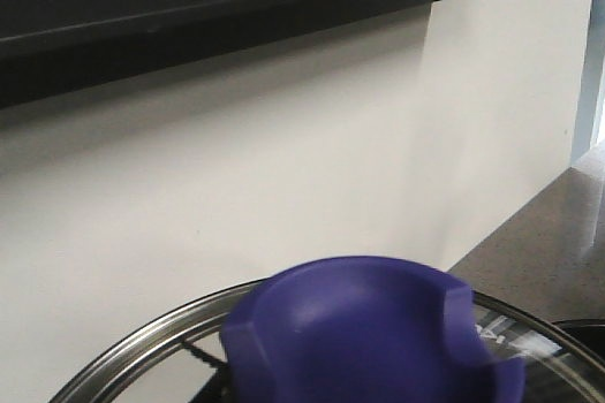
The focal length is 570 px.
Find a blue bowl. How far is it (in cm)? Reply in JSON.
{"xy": [370, 386], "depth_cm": 10.7}
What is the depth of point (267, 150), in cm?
37.3
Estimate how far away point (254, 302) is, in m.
0.112
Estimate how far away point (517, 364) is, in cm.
10.2
